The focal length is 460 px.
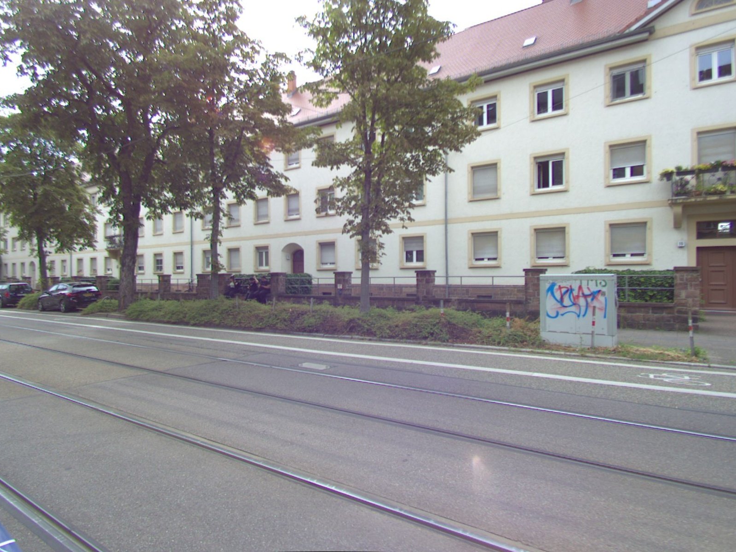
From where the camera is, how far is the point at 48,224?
26.6 meters

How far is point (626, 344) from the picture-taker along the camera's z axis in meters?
9.68

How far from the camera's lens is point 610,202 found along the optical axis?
60.7 ft

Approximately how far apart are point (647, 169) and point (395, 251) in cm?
1092

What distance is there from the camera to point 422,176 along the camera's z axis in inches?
542

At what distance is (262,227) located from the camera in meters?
28.8

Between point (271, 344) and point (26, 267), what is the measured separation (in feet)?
178

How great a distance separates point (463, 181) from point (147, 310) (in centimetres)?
1480

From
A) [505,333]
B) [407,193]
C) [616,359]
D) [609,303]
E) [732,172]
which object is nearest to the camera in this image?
[616,359]

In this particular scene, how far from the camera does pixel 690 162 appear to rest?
56.3 ft

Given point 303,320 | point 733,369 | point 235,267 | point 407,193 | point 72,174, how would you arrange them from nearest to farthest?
point 733,369, point 407,193, point 303,320, point 72,174, point 235,267

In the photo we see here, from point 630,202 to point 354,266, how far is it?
505 inches

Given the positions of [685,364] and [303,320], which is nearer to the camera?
[685,364]

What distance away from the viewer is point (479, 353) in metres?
9.39

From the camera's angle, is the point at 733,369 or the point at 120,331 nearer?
the point at 733,369

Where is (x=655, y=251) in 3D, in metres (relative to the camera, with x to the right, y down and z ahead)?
(10.50, -0.86, 17.74)

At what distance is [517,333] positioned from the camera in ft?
34.2

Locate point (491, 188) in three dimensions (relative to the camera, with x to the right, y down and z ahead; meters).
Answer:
(5.49, -3.85, 21.17)

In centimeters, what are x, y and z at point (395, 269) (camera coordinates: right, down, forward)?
(137, -34, 2361)

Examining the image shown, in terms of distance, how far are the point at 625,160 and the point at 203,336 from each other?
16.7 metres

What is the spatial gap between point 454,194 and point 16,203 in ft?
79.7

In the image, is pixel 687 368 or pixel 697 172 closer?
pixel 687 368

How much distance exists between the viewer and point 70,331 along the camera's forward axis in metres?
13.3
